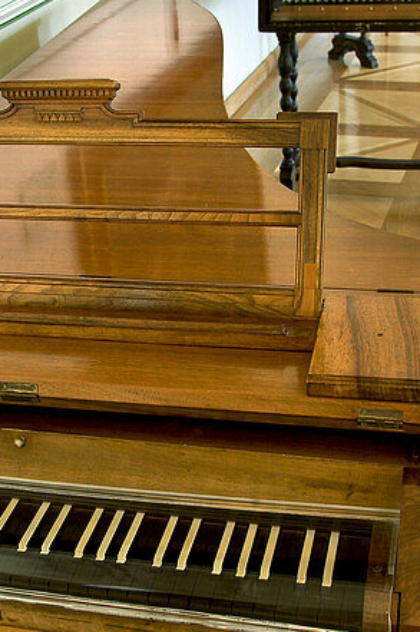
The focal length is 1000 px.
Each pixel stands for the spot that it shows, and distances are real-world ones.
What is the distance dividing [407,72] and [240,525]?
4354 millimetres

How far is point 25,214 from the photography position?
1240 mm

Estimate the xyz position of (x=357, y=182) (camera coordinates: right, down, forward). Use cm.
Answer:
(57, -51, 396)

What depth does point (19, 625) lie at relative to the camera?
1.11 m

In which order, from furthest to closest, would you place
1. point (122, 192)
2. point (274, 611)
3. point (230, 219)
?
point (122, 192) > point (230, 219) > point (274, 611)

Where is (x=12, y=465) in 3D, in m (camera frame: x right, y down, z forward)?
(-0.24, 0.18, 1.20)

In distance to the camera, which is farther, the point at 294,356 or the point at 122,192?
the point at 122,192

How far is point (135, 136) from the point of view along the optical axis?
3.99 feet

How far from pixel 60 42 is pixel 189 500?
1.69m

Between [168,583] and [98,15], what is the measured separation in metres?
2.10

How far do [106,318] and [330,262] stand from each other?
1.08ft

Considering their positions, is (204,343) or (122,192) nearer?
(204,343)

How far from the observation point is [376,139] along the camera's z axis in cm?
425

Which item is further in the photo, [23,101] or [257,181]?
[257,181]

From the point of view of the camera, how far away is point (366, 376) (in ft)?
3.53

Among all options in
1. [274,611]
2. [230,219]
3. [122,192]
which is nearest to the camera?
[274,611]

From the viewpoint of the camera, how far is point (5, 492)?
119 centimetres

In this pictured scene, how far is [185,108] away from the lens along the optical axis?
2178mm

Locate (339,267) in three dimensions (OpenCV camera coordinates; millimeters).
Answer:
(171, -64, 1359)

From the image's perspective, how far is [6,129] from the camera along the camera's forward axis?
4.06 feet

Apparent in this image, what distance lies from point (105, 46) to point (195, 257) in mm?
1276

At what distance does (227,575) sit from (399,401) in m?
0.26

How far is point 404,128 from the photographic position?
436 centimetres
